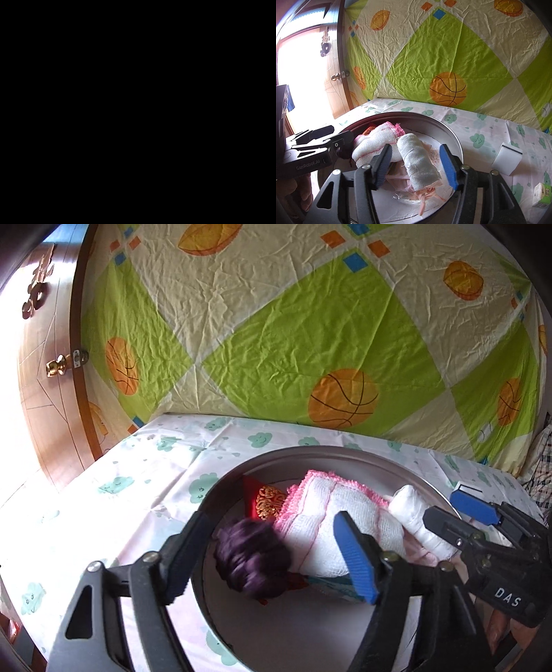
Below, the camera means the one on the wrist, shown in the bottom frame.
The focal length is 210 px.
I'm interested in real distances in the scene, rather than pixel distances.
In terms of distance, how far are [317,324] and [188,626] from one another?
0.456 m

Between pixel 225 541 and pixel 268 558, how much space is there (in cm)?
3.0

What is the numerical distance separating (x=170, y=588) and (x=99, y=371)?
2.274ft

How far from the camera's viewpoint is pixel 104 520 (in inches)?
7.97

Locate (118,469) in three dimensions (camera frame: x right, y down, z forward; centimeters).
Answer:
(-25.9, 1.7, 29.4)

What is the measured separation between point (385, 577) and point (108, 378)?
711 millimetres

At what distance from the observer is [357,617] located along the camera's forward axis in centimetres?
13.3

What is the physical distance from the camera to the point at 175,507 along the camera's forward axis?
24.3 centimetres

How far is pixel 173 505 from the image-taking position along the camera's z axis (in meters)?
0.245

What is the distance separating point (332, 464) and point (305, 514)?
133 millimetres

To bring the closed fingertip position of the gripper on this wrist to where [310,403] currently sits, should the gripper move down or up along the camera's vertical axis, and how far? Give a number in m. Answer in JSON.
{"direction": "up", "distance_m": 0.149}

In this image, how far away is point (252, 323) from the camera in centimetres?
33.4

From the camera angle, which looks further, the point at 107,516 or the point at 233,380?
the point at 233,380

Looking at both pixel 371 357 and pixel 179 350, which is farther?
pixel 179 350

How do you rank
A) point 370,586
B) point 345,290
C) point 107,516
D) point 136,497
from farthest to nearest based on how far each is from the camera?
1. point 345,290
2. point 136,497
3. point 107,516
4. point 370,586

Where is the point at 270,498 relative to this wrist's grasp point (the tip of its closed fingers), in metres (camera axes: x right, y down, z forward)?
(0.001, 0.002, 0.066)

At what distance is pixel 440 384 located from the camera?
1.073 ft

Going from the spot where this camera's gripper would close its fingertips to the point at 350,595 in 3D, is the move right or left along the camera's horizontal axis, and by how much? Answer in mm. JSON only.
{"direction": "right", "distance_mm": 63}

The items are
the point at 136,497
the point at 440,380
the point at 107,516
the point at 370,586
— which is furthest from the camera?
the point at 440,380

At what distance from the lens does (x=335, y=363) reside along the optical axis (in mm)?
354

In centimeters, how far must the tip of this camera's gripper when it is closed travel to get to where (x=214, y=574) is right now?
8.6

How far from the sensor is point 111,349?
1.257 feet

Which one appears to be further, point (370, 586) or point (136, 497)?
point (136, 497)

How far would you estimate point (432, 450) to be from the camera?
418mm

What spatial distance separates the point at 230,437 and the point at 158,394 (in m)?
0.234

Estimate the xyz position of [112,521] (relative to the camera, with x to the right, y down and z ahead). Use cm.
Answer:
(-20.0, 7.8, 20.5)

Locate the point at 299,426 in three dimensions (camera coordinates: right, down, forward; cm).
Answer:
(6.4, -7.3, 45.3)
